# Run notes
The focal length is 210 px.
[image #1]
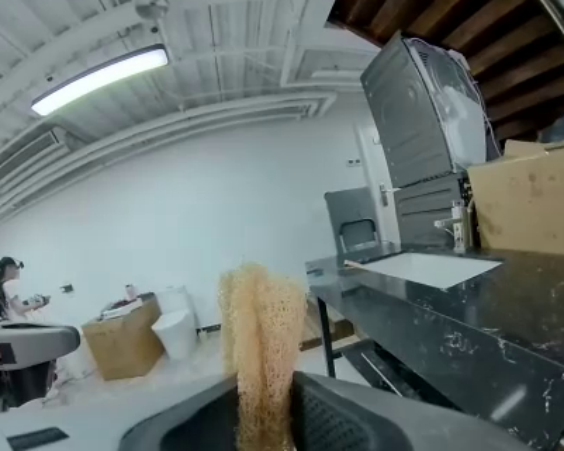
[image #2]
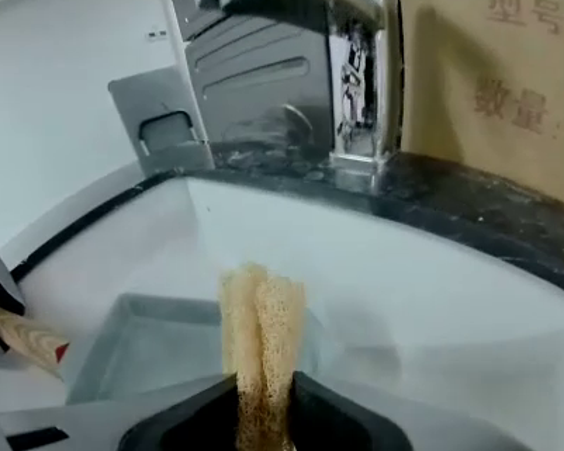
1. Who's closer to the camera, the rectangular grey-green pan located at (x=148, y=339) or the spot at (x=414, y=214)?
The spot at (x=414, y=214)
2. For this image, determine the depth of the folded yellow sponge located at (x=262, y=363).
0.08 meters
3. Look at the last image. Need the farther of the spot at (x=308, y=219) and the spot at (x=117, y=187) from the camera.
The spot at (x=117, y=187)
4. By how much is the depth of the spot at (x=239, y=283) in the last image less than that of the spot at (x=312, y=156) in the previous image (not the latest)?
2.73 meters
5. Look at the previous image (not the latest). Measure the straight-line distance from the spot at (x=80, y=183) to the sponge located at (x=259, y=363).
3.58 meters
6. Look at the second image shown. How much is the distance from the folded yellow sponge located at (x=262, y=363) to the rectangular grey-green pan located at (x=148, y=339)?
0.16 meters
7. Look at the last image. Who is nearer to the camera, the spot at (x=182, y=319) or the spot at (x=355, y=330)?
The spot at (x=355, y=330)
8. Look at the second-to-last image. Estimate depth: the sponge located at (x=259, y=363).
0.08 meters
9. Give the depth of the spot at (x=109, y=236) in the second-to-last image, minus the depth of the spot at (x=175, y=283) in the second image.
2.03 meters
